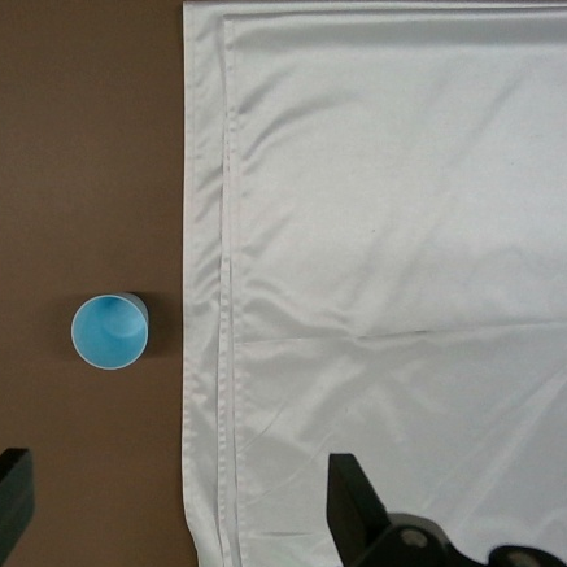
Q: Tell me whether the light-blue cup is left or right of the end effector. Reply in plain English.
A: The light-blue cup? left.
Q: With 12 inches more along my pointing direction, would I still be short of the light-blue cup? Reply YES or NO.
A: YES
